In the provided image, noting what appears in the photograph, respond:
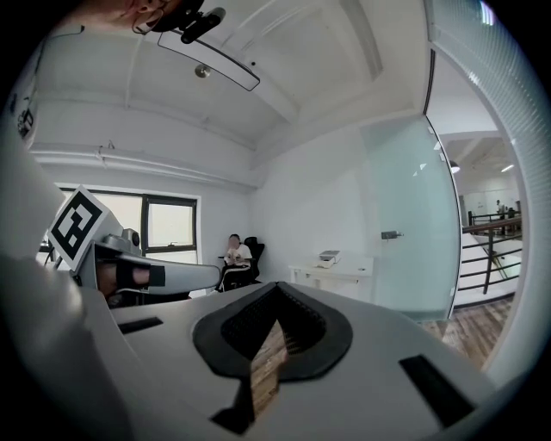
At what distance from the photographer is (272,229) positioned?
2.306 metres

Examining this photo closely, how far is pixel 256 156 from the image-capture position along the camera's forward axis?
2695 mm

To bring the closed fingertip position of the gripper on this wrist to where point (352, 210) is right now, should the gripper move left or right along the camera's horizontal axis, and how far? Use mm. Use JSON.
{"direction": "right", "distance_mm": 911}

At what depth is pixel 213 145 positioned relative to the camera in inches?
84.55

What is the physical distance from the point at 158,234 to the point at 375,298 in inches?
128.66

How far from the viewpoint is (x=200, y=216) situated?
2046 millimetres

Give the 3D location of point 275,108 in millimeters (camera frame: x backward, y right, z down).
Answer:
(-1784, -40, -1862)

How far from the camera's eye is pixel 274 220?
227.2 cm

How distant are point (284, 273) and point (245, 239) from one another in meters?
0.960

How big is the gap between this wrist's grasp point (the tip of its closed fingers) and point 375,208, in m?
1.611

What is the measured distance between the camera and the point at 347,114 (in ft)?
4.676

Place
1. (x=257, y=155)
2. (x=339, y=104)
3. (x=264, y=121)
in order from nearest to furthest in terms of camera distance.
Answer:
1. (x=339, y=104)
2. (x=264, y=121)
3. (x=257, y=155)

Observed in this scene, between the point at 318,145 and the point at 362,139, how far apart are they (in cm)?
62.2

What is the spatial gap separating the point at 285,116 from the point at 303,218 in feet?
6.073

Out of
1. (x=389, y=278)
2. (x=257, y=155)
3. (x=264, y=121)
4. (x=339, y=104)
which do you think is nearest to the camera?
(x=389, y=278)

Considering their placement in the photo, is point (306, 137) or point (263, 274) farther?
point (263, 274)

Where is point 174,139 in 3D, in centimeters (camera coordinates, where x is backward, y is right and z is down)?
(-164.4, -173.3, -133.8)

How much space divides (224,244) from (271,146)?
82.37 inches

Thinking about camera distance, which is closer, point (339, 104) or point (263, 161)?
point (339, 104)

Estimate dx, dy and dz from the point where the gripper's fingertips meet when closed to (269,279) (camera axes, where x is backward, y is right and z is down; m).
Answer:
(-2.241, -0.137, 1.092)

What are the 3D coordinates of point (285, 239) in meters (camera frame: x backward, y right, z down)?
(-2.111, 0.130, 0.335)

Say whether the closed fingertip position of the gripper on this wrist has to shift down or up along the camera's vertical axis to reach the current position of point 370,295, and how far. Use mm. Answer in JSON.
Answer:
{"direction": "down", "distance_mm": 867}

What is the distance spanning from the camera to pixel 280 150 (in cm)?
220.2

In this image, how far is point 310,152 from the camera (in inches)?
70.92

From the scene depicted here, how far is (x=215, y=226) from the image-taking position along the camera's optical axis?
7.279 ft

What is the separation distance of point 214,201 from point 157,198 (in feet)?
3.296

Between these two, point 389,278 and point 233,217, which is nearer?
point 389,278
